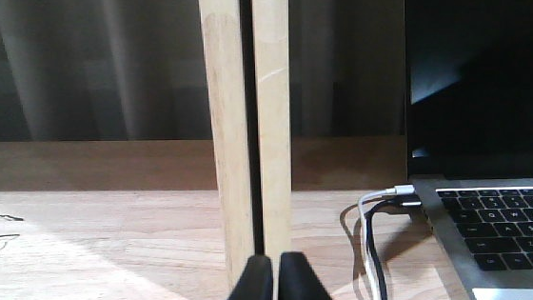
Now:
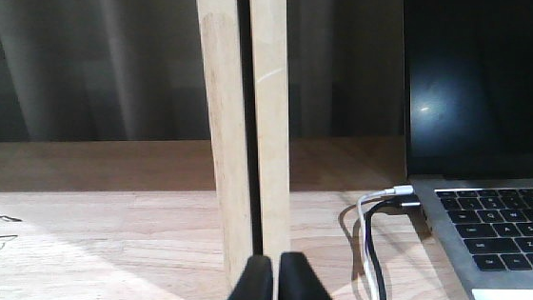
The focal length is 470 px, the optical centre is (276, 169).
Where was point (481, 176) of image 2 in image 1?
[482, 176]
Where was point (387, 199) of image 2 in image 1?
[388, 199]
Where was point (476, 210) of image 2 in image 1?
[477, 209]
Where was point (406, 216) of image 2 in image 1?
[407, 216]
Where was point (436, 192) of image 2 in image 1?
[437, 192]
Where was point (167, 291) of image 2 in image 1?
[168, 290]
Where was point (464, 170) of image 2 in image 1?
[465, 169]
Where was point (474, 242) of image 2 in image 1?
[475, 241]
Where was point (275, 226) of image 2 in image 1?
[276, 225]
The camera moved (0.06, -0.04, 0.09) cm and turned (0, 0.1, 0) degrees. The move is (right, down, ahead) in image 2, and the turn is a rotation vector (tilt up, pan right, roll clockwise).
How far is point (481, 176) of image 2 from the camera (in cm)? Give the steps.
Same point in image 1: (482, 176)
Lens distortion: small
Corrected for the turn = (482, 176) rotated by (0, -0.1, 0) degrees = (481, 176)
Shift in x = 481 − 481 = 0 px, too small to triangulate
Estimated depth ≈ 46.3 cm
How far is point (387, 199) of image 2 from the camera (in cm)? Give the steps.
Same point in image 1: (388, 199)
Lens distortion: small
Corrected for the turn = (388, 199) rotated by (0, -0.1, 0) degrees = (387, 199)
Shift in x = 387 − 387 = 0 px, too small to triangulate
Estimated depth ≈ 43.4 cm
